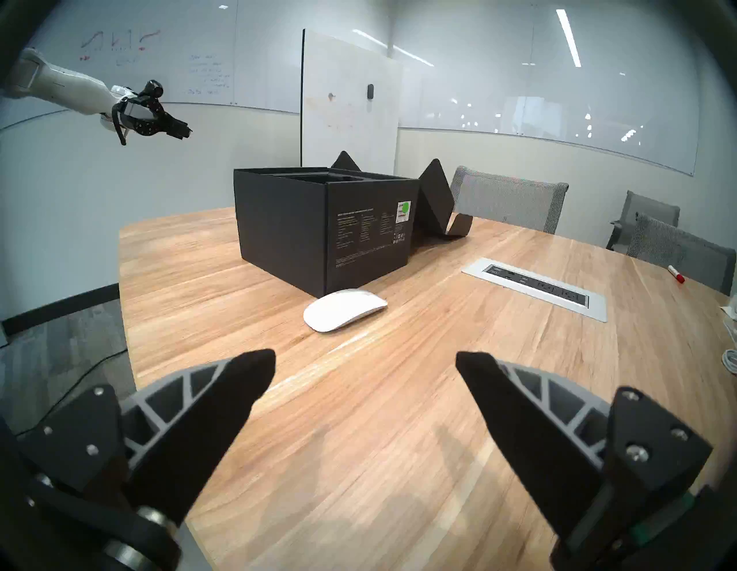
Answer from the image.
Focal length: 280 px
Along the viewing direction, how far away is the white label at (x=404, y=211), in meters? Answer in JSON. -> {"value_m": 0.45}
I want to know how far the white mouse at (x=344, y=308) is from the camera. (in meters) Answer in JSON. -> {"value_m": 0.33}
How far does the spot at pixel (x=443, y=44) lie from the point of view of this shot, in meters? Answer in JSON. -> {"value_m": 2.33}
